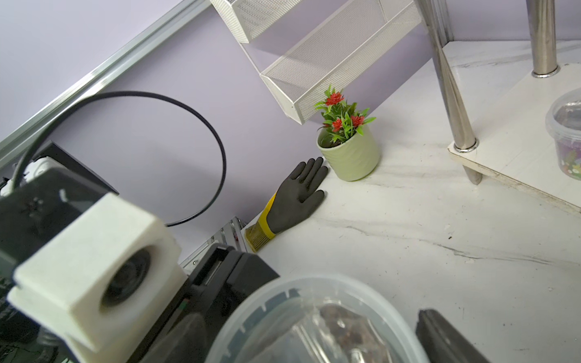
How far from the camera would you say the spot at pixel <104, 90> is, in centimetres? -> 53.0 centimetres, roughly.
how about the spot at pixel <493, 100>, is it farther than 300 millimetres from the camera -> Yes
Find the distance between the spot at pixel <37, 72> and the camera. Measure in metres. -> I'd estimate 0.493 metres.
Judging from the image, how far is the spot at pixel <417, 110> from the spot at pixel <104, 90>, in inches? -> Estimated: 24.7 inches.
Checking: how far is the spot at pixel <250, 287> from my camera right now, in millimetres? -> It's roughly 144 millimetres from the lens.
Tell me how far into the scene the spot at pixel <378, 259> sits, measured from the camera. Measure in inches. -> 16.0 inches from the camera.
